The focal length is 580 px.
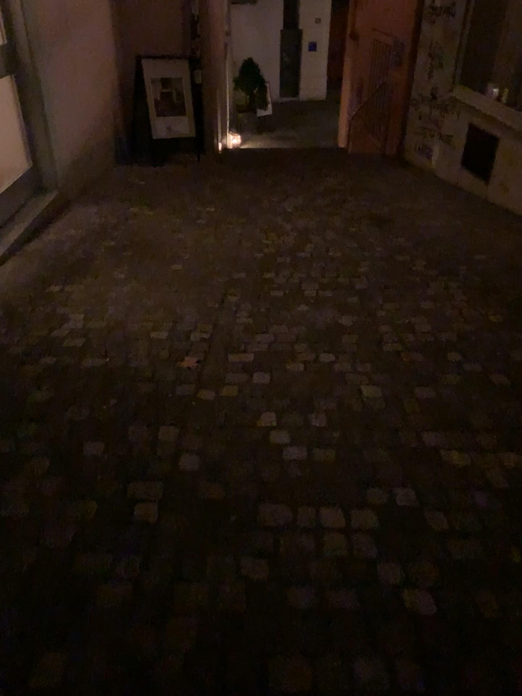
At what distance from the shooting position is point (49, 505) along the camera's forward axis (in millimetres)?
1759

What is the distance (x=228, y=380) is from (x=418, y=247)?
7.31 feet

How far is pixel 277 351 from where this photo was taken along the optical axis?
2732 millimetres

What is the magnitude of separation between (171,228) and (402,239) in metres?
1.78

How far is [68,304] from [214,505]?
6.00 feet

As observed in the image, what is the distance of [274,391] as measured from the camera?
2.41 meters

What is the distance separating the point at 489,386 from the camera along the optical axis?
2414 millimetres

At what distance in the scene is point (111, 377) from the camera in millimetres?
2479

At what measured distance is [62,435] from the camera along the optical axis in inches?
81.1

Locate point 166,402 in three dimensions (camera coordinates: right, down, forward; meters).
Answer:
(-0.38, 0.25, 2.33)

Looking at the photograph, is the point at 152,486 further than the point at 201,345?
No

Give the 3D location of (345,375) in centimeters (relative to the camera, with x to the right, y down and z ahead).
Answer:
(37, 15, 252)

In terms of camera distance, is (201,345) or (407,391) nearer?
(407,391)

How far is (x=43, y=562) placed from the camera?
1568mm

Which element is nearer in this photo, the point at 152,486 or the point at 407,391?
the point at 152,486

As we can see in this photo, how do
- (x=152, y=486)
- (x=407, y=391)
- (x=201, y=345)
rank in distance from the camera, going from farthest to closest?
1. (x=201, y=345)
2. (x=407, y=391)
3. (x=152, y=486)

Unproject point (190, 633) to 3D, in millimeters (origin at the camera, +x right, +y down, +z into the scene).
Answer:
(-170, 715, 1404)

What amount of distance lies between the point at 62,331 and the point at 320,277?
1598 mm

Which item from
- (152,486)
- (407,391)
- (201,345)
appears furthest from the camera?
(201,345)

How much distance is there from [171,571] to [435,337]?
5.95ft

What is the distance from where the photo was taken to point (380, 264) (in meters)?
3.84

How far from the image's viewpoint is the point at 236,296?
3.35 m

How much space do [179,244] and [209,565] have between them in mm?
2928
